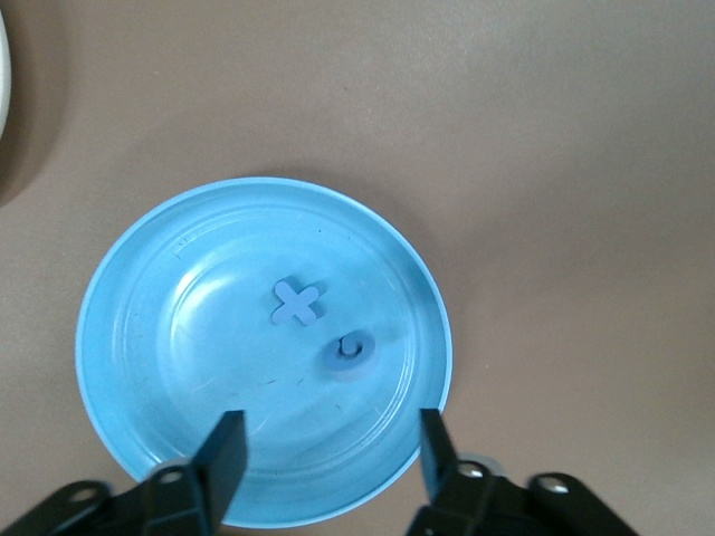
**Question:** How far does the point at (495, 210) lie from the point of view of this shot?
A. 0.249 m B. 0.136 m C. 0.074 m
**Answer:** A

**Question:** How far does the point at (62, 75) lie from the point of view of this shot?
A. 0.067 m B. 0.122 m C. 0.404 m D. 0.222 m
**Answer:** D

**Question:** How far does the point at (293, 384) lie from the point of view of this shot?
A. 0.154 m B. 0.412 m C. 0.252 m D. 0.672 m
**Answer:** C

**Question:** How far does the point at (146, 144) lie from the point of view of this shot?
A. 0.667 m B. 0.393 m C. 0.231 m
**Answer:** C

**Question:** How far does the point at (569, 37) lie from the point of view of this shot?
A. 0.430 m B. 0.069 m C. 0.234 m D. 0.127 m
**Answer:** C

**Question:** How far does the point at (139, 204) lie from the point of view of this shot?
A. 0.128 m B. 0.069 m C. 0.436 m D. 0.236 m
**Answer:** D

